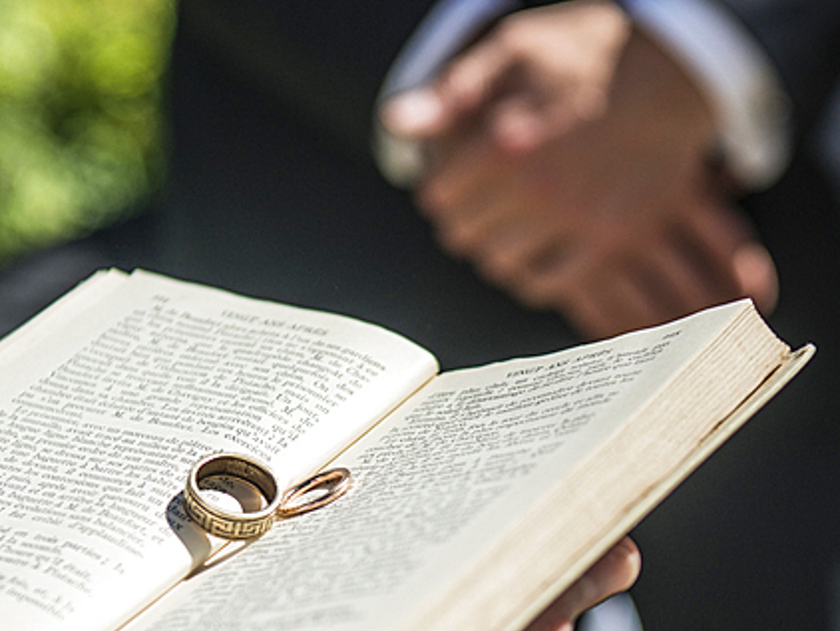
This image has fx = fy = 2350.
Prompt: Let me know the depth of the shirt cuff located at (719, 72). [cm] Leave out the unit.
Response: 84.5

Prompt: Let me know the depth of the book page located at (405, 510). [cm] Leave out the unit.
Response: 52.2

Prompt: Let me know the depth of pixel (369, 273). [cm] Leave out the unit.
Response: 91.0

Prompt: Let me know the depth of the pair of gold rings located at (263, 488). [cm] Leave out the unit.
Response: 55.5

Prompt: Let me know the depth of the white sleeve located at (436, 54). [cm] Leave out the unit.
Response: 86.1

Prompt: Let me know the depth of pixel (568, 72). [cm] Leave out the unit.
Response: 84.2

